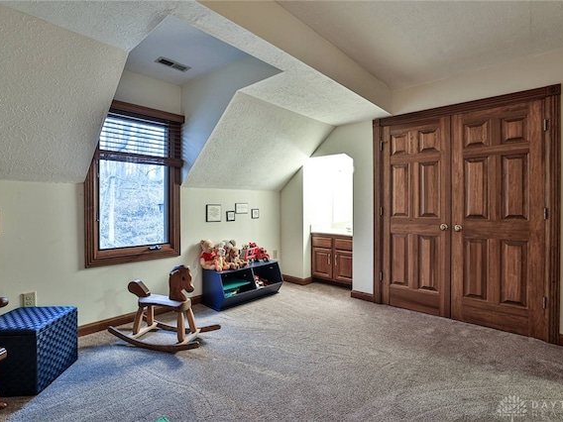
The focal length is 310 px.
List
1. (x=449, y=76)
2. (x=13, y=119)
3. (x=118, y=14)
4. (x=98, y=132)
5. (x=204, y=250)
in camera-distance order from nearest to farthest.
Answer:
(x=118, y=14)
(x=13, y=119)
(x=98, y=132)
(x=449, y=76)
(x=204, y=250)

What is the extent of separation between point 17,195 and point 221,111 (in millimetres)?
1804

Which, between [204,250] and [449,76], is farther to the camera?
[204,250]

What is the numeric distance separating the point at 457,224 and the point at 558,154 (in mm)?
978

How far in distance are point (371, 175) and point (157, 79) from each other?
2624 mm

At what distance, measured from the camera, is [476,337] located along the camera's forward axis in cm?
268

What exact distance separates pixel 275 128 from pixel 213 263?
5.66 ft

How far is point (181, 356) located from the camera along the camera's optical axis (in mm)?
2399

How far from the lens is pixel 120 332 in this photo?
9.06 feet

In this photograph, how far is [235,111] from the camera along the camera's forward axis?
3.09 meters

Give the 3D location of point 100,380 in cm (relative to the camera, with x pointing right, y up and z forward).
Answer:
(-119, -112, 208)

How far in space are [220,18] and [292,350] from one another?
7.75 ft

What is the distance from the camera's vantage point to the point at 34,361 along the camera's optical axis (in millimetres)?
1919

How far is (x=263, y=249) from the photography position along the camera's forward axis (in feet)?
13.9

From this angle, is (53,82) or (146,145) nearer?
(53,82)

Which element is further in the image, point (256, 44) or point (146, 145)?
point (146, 145)

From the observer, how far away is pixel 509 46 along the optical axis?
8.03 feet

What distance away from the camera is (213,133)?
318cm

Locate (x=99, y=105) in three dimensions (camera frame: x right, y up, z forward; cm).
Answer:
(-136, 79, 236)

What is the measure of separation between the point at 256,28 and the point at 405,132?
7.01 ft

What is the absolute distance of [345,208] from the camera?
4.96m

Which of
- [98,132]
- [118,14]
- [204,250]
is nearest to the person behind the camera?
[118,14]

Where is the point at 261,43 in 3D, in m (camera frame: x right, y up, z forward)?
(-0.13, 1.08, 2.00)
